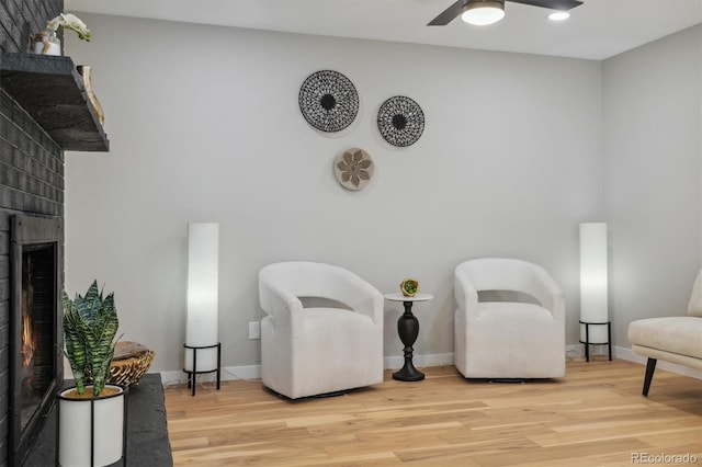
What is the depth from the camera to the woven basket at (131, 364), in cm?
289.6
